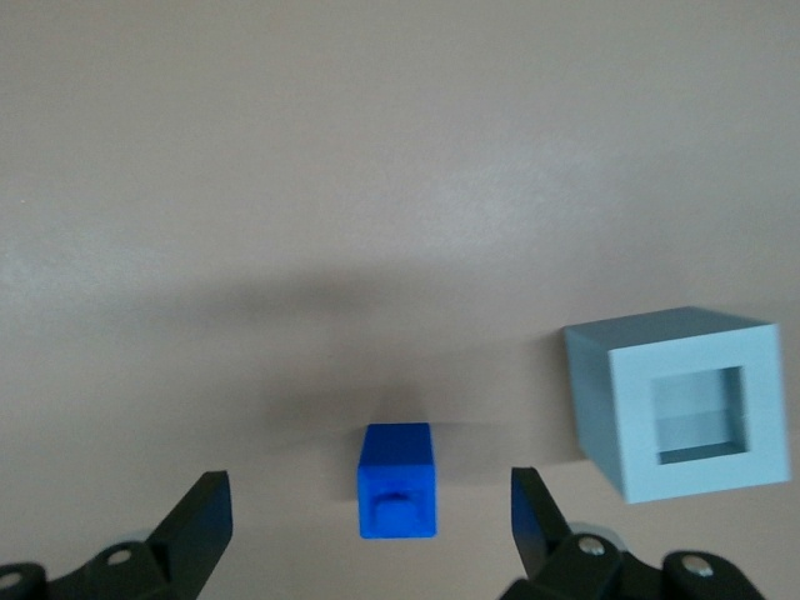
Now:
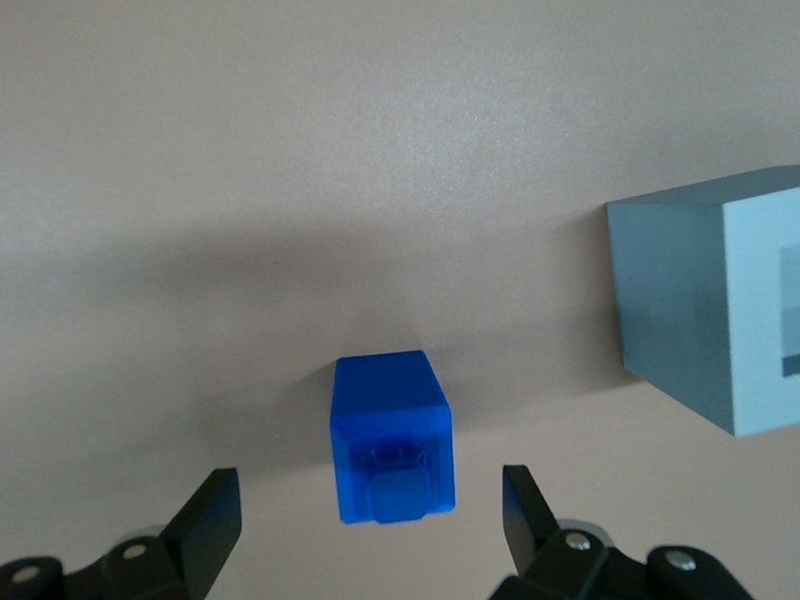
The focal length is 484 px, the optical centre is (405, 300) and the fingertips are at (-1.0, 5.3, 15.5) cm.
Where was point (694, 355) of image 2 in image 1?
[606, 444]
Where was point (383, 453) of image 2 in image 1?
[389, 493]
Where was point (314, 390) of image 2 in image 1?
[350, 444]
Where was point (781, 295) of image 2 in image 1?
[654, 410]
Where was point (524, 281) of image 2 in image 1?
[504, 378]
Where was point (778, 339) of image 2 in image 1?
[654, 439]
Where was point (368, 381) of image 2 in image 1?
[386, 443]
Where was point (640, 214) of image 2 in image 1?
[579, 340]
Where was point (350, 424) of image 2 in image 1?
[370, 471]
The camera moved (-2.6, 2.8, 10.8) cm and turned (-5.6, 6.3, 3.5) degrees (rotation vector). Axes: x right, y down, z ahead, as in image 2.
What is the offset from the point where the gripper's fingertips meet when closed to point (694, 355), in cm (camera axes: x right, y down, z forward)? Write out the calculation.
Same point in image 1: (606, 444)
Lens distortion: small
Corrected for the turn = (606, 444) rotated by (5.6, -6.3, -3.5) degrees = (549, 379)
Shift in x = 549 − 694 = -145 px
Pixels from centre = 549 − 405 = 144 px
Depth = (focal length × move right − pixels from centre × move ahead) / shift = (484 × (-2.6) − 144 × 10.8) / (-145) = (-1258.4 − 1555.2) / (-145) = -2813.6 / (-145) = 19.4 cm
Right of the camera = (x − centre x) × depth / focal length = (694 − 405) × 19.4 / 484 = 11.6 cm
Down from the camera = (y − centre y) × depth / focal length = (355 − 300) × 19.4 / 484 = 2.2 cm
From the fingertips = (right, down, depth) − fingertips = (11.6, 2.2, 19.4) − (-1.0, 5.3, 15.5) = (12.6, -3.1, 3.9) cm
Between the fingers? no
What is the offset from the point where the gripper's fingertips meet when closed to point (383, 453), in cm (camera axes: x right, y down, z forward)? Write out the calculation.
Same point in image 1: (389, 493)
Lens distortion: small
Corrected for the turn = (389, 493) rotated by (5.6, -6.3, -3.5) degrees = (347, 444)
Shift in x = 347 − 383 = -36 px
Pixels from centre = 347 − 405 = -58 px
Depth = (focal length × move right − pixels from centre × move ahead) / shift = (484 × (-2.6) − (-58) × 10.8) / (-36) = (-1258.4 − (-626.4)) / (-36) = -632 / (-36) = 17.6 cm
Right of the camera = (x − centre x) × depth / focal length = (383 − 405) × 17.6 / 484 = -0.8 cm
Down from the camera = (y − centre y) × depth / focal length = (453 − 300) × 17.6 / 484 = 5.6 cm
From the fingertips = (right, down, depth) − fingertips = (-0.8, 5.6, 17.6) − (-1.0, 5.3, 15.5) = (0.2, 0.3, 2.1) cm
Between the fingers? no
